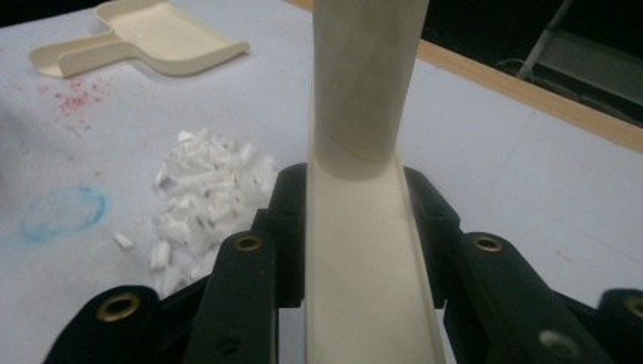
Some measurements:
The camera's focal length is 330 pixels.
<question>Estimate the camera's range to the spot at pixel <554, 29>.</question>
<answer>Approximately 52.3 inches</answer>
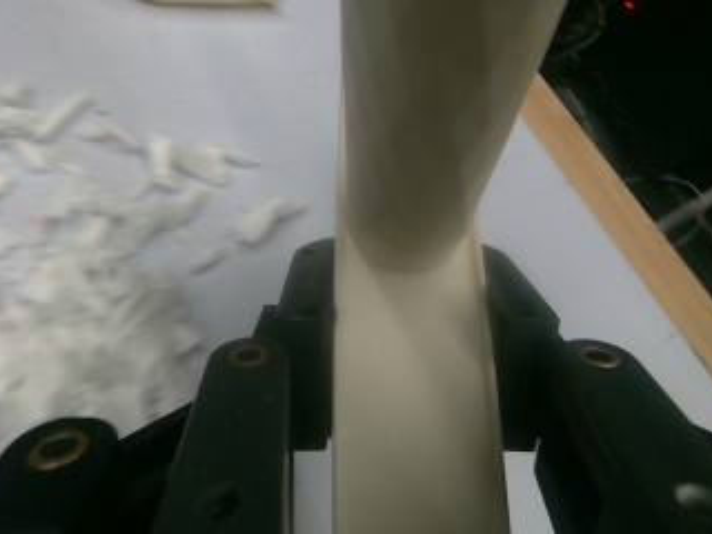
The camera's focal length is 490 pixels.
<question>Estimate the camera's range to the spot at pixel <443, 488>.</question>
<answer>Approximately 2.8 inches</answer>
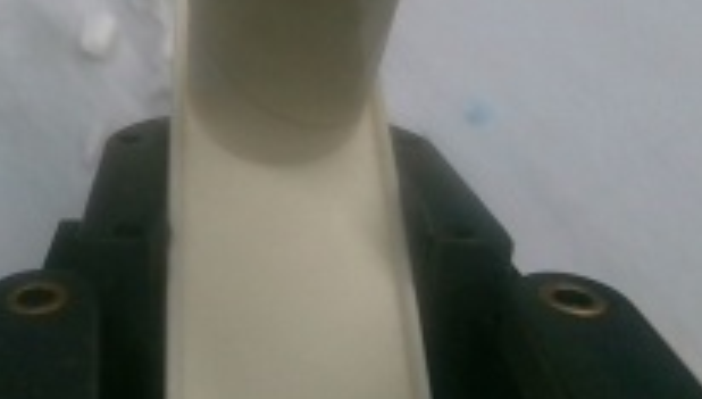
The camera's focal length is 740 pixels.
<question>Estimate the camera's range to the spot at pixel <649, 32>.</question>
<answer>Approximately 12.8 inches</answer>
